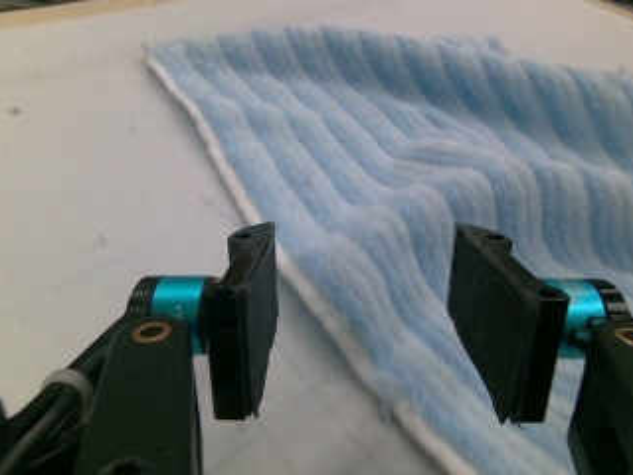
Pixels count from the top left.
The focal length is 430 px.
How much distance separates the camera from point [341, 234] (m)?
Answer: 0.163 m
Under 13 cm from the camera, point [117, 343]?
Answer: Yes
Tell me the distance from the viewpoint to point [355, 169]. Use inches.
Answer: 7.8 in
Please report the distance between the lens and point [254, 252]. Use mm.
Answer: 88 mm
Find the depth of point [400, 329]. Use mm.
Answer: 141 mm
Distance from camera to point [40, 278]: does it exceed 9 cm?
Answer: Yes
